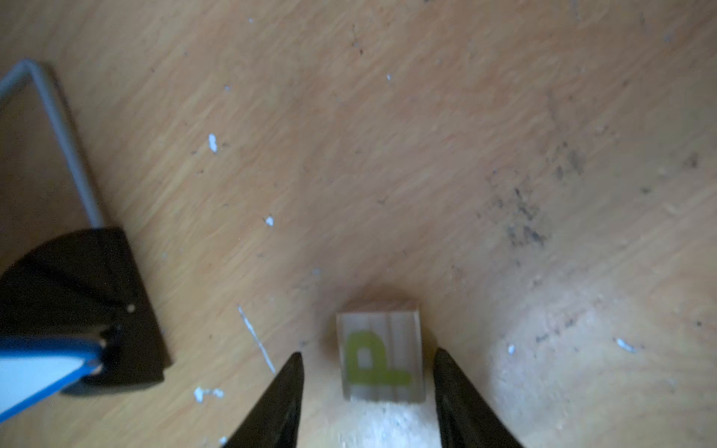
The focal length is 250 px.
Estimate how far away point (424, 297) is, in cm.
9.8
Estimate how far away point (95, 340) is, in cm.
10.1
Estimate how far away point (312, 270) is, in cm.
10.8
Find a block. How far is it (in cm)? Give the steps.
Pixel: (376, 325)
Opposite edges: (339, 354), (421, 349)
Size in pixels = √((421 − 339)² + (354 − 349)²) = 82 px
Actual size ≈ 3.0 cm
Distance = focal length × actual size / size in pixels = 250 × 3.0 / 82 = 9.1 cm
